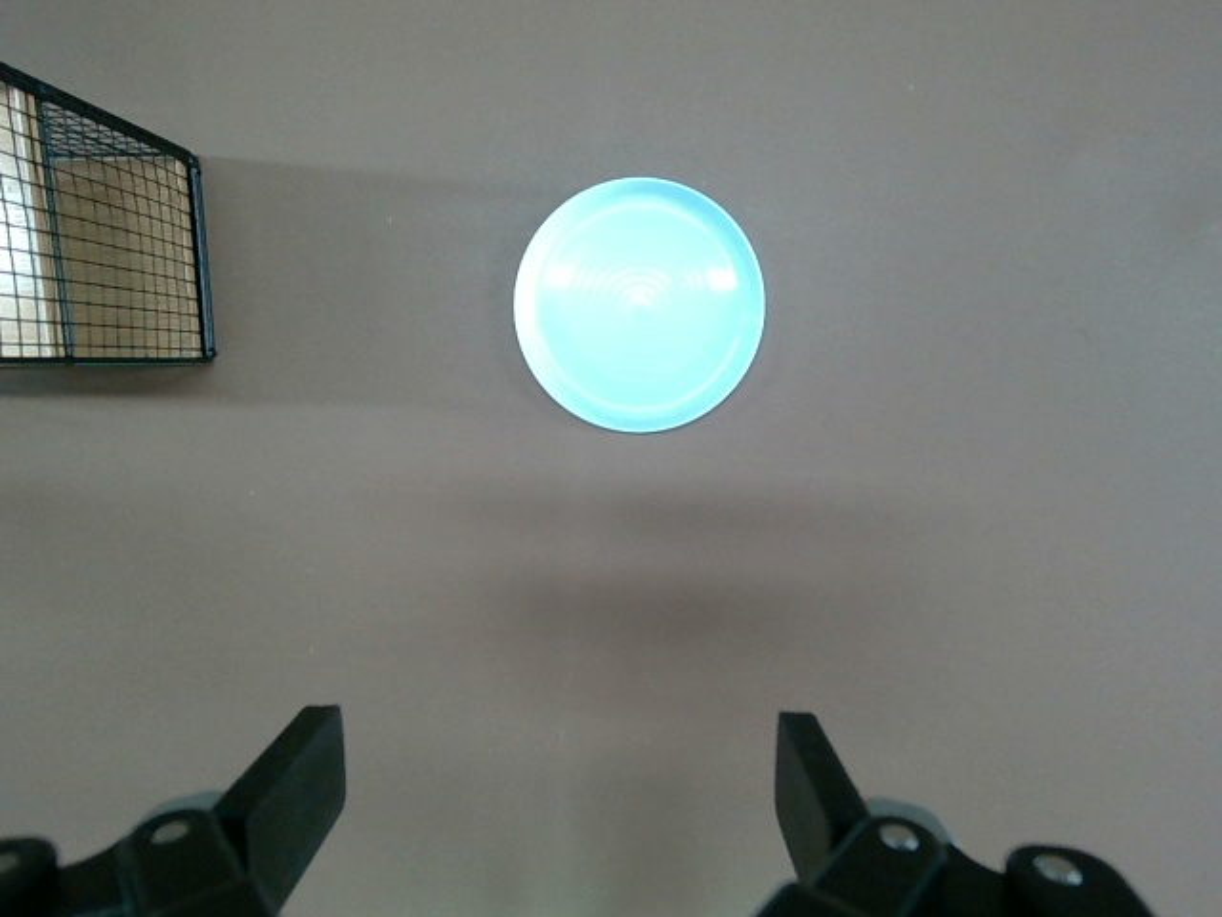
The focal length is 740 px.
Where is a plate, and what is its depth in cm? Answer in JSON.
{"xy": [638, 295], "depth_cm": 55.7}
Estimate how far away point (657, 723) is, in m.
0.609
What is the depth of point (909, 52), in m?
0.524
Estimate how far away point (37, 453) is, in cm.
59.6
